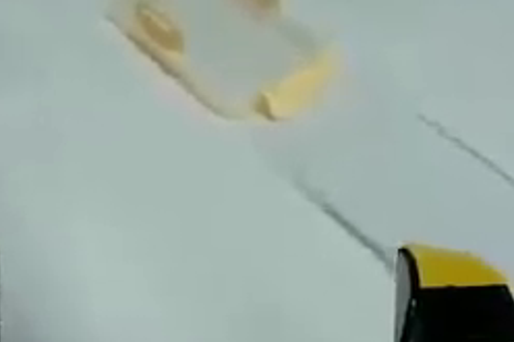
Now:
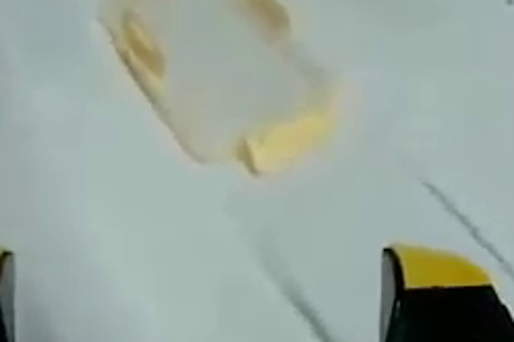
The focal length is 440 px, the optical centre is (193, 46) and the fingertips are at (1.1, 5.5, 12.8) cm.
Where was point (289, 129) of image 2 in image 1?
[296, 81]
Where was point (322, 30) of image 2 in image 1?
[310, 4]
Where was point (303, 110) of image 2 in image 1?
[304, 68]
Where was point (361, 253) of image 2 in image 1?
[378, 173]
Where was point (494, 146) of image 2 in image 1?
[475, 86]
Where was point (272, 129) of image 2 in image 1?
[281, 82]
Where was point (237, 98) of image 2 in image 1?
[245, 64]
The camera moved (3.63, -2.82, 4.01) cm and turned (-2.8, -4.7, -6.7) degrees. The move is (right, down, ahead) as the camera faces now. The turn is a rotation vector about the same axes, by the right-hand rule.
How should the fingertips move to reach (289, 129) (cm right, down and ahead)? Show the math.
Same point in image 1: (296, 81)
Lens distortion: small
With the camera's turn undone = (296, 81) rotated by (2.8, 4.7, 6.7) degrees = (331, 74)
Disparity in y = 74 - 129 = -55 px
Pixels from centre = 74 - 46 = 28 px
Depth = (focal length * move down - pixels from centre * move ahead) / disparity = (440 * (-2.82) - 28 * 4.01) / (-55) = (-1240.8 - 112.28) / (-55) = -1353.08 / (-55) = 24.6 cm
Right of the camera ≈ 5.5 cm
Down from the camera ≈ 4.8 cm
Offset = (right, down, depth) - fingertips = (5.5, 4.8, 24.6) - (1.1, 5.5, 12.8) = (4.4, -0.7, 11.8) cm
Would closing now pinch that exact spot? no
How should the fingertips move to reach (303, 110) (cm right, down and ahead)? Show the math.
Same point in image 1: (304, 68)
Lens distortion: small
With the camera's turn undone = (304, 68) rotated by (2.8, 4.7, 6.7) degrees = (341, 62)
Disparity in y = 62 - 110 = -48 px
Pixels from centre = 62 - 46 = 16 px
Depth = (focal length * move down - pixels from centre * move ahead) / disparity = (440 * (-2.82) - 16 * 4.01) / (-48) = (-1240.8 - 64.16) / (-48) = -1304.96 / (-48) = 27.2 cm
Right of the camera ≈ 7.0 cm
Down from the camera ≈ 4.1 cm
Offset = (right, down, depth) - fingertips = (7.0, 4.1, 27.2) - (1.1, 5.5, 12.8) = (5.9, -1.4, 14.4) cm
Would closing now pinch that exact spot? no
